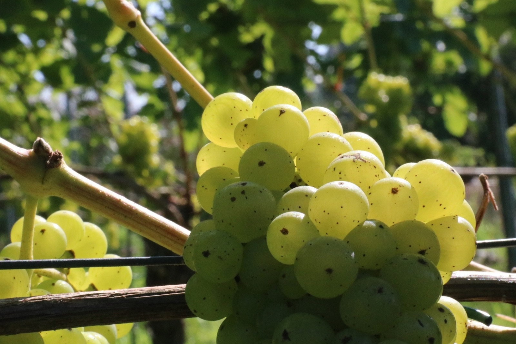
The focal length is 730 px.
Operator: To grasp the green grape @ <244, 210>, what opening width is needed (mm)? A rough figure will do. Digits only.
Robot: 15
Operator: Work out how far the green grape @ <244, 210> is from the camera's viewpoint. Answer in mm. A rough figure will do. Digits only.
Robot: 172
